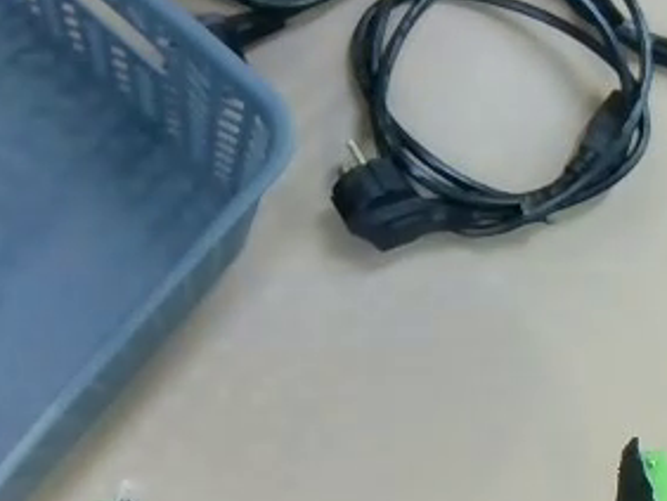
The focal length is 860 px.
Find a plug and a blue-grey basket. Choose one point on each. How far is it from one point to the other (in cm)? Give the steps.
Plug: at (377, 202), depth ≈ 38.9 cm
Blue-grey basket: at (60, 154), depth ≈ 39.4 cm
Difference across the image ≈ 15.7 cm
Depth difference = 39.4 - 38.9 = 0.5 cm
Distance = sqrt(difference across the image^2 + depth difference^2) = sqrt(15.7^2 + 0.5^2) = 15.7 cm
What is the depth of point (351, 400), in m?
0.402
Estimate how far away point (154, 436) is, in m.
0.382
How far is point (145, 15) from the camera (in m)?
0.303
